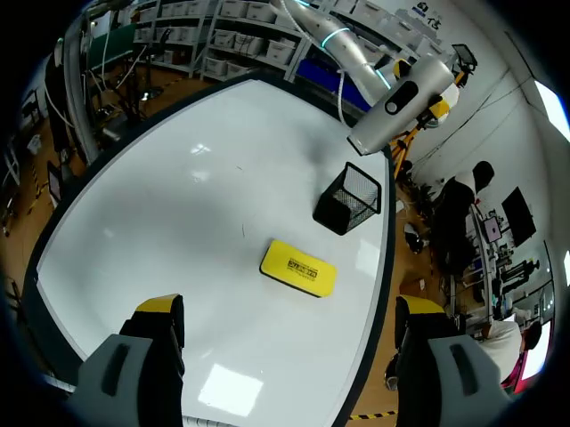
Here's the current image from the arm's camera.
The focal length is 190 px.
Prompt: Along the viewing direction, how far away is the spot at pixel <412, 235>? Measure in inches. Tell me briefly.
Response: The depth of the spot at pixel <412, 235> is 66.9 in.

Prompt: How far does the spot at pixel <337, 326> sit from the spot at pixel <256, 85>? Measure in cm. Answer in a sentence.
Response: Measured in 3D, the distance from the spot at pixel <256, 85> to the spot at pixel <337, 326> is 72.0 cm.

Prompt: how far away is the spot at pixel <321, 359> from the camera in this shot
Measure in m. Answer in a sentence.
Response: Seen from the camera, the spot at pixel <321, 359> lies at a depth of 0.220 m.

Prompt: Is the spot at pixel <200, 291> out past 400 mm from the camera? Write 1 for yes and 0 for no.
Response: 0

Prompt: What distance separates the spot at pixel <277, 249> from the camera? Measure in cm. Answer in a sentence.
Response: The spot at pixel <277, 249> is at a depth of 26.1 cm.

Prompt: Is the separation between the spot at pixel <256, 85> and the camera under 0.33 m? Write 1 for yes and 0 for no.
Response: 0

